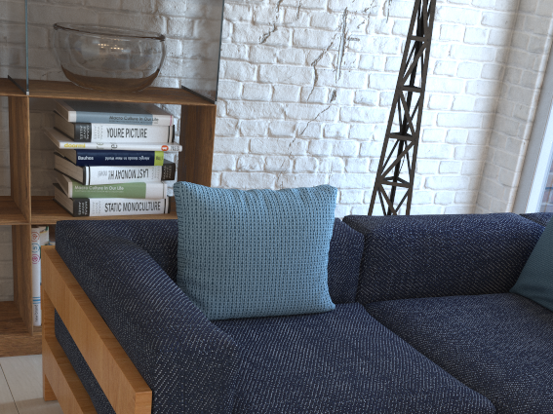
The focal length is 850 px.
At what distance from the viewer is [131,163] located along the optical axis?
3169 millimetres

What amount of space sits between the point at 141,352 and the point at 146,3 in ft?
6.25

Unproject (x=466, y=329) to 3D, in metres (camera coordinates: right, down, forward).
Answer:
(0.61, 0.39, 2.71)

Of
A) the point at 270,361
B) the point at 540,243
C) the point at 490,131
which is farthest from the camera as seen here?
the point at 490,131

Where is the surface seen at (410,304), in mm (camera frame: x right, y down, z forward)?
(456, 328, 2899)

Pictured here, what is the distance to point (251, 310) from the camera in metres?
2.57

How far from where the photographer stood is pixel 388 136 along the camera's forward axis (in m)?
3.61

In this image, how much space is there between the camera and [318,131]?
3.87 meters

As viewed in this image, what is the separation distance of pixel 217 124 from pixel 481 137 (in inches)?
53.7

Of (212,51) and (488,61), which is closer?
(212,51)

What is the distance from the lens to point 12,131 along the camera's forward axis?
10.4ft

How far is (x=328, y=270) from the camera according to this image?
2.84 metres

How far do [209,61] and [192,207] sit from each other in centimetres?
90

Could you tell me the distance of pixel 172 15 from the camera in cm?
347

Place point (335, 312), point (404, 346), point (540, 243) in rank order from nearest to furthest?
1. point (404, 346)
2. point (335, 312)
3. point (540, 243)

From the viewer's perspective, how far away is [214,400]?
73.2 inches

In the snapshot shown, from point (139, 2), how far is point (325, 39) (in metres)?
0.80

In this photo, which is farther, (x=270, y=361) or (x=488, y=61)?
(x=488, y=61)

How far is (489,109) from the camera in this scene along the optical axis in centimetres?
423

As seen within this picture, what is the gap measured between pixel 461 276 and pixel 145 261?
4.19ft

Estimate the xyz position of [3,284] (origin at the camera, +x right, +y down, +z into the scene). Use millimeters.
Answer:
(-1101, 312, 3448)

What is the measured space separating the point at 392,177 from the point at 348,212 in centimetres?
37

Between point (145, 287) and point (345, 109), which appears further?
point (345, 109)
